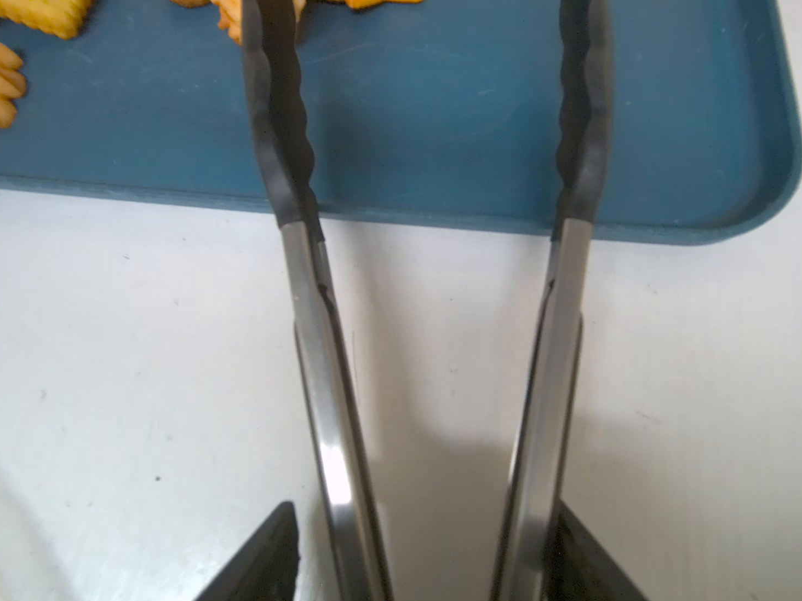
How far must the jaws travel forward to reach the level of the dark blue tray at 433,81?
roughly 105 millimetres
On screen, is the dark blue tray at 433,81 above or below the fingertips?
above
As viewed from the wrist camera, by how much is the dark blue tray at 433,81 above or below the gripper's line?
up 100 millimetres
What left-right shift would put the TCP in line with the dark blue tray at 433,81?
right 6 millimetres
